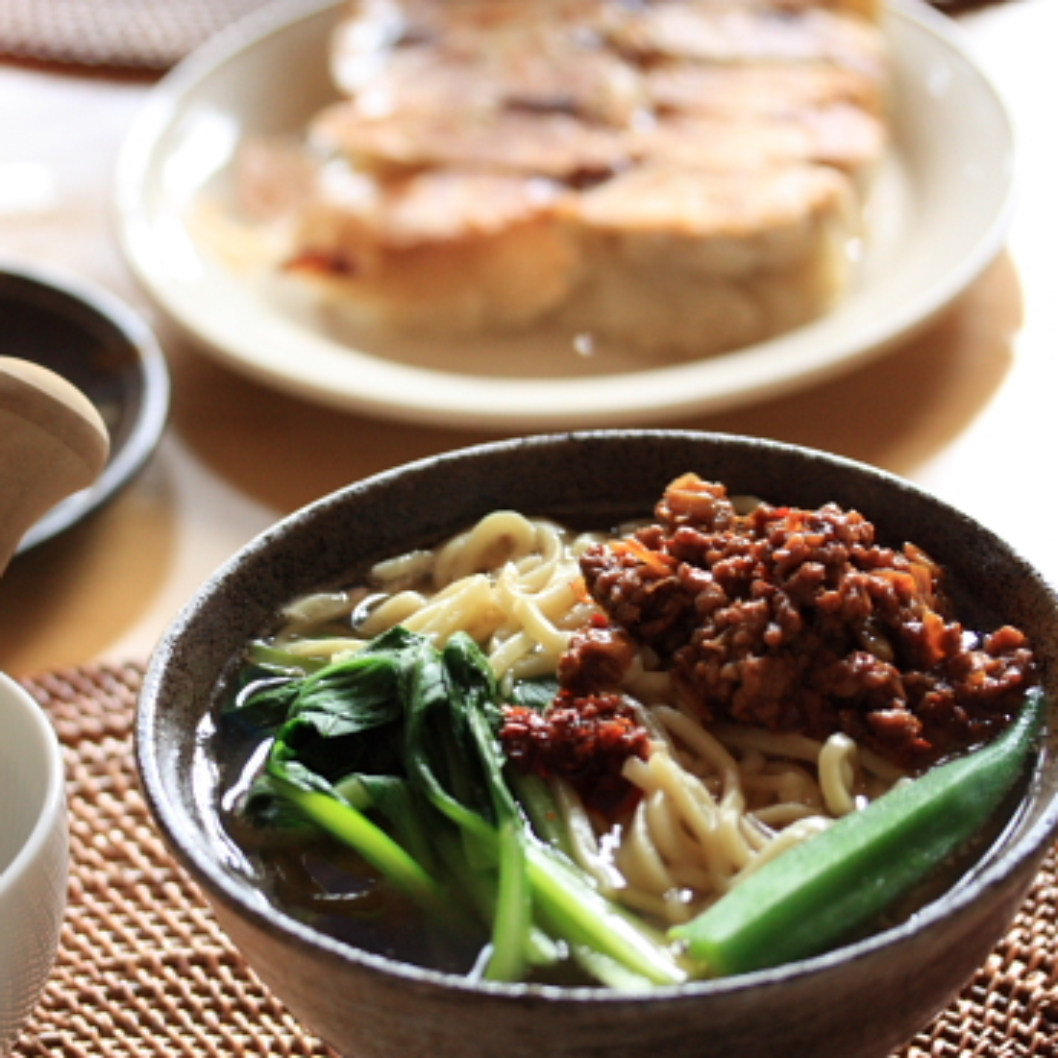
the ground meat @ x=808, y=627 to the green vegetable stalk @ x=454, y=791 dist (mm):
64
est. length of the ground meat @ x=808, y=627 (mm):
74
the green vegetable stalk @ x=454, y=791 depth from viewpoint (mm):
430
